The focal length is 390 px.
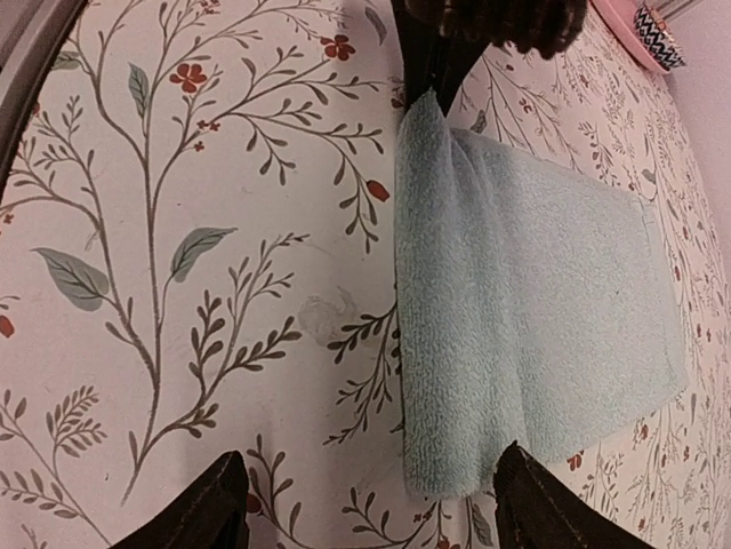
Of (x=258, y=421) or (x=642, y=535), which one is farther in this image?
(x=642, y=535)

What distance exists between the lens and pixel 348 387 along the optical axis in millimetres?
140

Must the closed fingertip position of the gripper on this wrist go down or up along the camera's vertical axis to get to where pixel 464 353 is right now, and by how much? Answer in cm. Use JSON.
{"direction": "up", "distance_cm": 2.4}

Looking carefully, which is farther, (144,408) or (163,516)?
(144,408)

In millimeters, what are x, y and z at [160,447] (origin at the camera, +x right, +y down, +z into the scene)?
(-68, 58, 107)

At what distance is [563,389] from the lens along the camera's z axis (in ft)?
0.584

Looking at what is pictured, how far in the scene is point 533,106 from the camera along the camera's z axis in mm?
236

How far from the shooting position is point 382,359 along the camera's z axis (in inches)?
5.82

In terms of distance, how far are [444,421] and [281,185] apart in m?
0.105

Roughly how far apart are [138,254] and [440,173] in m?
0.117

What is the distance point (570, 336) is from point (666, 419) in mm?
166

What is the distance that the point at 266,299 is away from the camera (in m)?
0.135

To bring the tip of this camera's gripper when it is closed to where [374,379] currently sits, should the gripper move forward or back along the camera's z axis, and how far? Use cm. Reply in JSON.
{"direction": "forward", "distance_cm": 5.1}

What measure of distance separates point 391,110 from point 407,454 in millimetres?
153

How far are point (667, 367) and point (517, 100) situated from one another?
23.6 cm

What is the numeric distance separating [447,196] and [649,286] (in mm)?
212

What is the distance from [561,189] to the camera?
215 millimetres

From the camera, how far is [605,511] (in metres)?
0.186

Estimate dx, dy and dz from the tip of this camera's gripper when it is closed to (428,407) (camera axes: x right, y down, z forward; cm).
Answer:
(2.0, -0.6, 3.2)

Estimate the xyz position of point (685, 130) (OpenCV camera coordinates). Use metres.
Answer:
(0.500, -0.221, 0.442)

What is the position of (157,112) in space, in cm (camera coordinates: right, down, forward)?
(-8.3, -6.3, 13.1)

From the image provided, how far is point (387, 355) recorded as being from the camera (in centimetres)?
14.9

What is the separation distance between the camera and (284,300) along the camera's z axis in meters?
0.137

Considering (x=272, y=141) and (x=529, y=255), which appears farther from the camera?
(x=529, y=255)

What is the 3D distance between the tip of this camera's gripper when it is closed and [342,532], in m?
0.056

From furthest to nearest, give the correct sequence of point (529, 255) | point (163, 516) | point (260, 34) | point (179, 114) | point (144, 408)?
point (529, 255) > point (260, 34) > point (179, 114) > point (144, 408) > point (163, 516)

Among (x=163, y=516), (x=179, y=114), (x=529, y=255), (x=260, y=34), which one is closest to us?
(x=163, y=516)
